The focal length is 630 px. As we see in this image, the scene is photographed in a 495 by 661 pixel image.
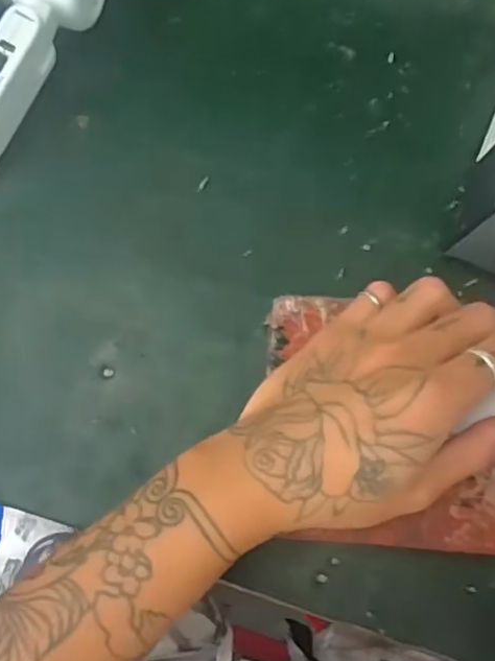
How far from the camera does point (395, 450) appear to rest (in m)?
0.273

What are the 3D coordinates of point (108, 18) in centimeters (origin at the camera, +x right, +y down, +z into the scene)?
(-9.1, -20.1, 41.4)

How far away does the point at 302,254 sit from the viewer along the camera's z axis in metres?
0.399

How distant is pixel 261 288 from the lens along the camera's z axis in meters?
0.391

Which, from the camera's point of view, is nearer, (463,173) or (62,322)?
(62,322)

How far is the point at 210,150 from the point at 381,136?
11.0cm

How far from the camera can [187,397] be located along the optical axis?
38.0 centimetres

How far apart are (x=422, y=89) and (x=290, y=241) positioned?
0.132m

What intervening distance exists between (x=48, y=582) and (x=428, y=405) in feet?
0.623

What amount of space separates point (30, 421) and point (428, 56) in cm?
34.0

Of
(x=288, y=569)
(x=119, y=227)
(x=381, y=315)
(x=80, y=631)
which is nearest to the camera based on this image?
(x=80, y=631)

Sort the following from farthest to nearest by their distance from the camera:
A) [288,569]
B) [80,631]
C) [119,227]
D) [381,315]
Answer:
[119,227] → [288,569] → [381,315] → [80,631]

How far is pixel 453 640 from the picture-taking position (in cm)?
36.0

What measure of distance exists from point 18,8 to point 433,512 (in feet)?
1.203

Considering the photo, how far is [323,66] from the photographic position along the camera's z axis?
1.398ft

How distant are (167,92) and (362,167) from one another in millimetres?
135

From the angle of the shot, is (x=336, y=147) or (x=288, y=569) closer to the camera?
(x=288, y=569)

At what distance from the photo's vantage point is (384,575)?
1.187ft

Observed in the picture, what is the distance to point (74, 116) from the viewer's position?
0.404 metres

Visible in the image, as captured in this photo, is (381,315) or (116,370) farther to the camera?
(116,370)

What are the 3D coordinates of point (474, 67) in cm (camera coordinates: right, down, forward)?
(14.4, -16.7, 42.7)

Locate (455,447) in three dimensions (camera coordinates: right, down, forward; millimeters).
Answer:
(96, 54, 298)

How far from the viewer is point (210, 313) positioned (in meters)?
0.387
